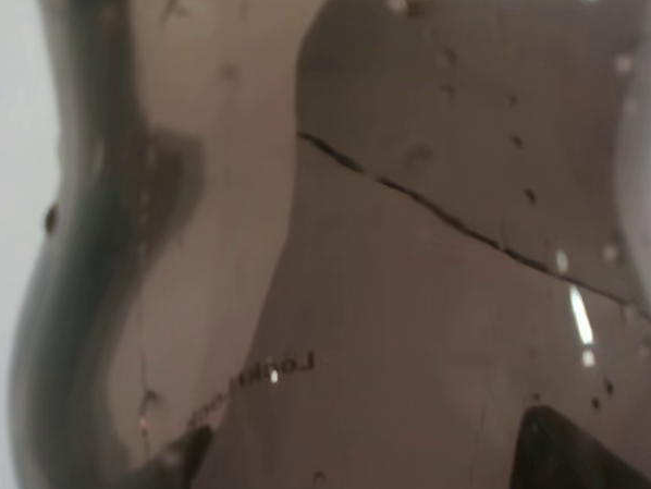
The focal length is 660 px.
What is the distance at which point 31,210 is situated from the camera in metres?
0.25

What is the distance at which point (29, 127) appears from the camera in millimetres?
235

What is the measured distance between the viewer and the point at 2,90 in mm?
218

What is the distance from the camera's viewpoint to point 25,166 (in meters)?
0.24

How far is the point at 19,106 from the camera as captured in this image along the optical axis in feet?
0.74

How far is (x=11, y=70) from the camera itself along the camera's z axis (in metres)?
0.22

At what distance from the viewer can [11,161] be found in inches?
9.18
